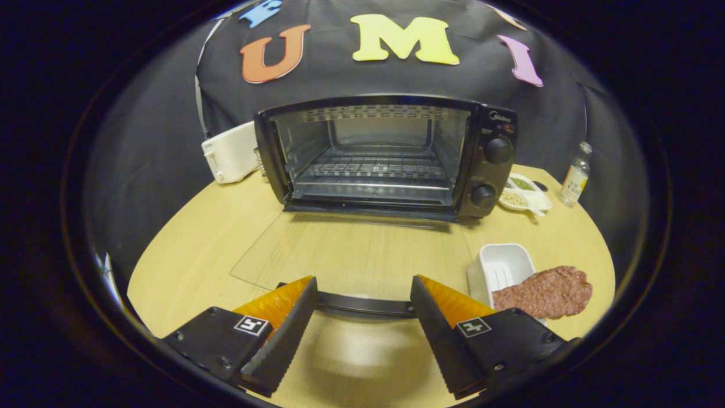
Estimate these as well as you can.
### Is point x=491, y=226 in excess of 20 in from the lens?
no

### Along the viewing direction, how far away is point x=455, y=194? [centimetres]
24.6

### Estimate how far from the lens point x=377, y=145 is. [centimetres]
44.1

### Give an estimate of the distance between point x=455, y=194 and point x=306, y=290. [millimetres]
232

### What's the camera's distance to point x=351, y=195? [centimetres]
29.6

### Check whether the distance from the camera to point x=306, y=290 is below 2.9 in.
no

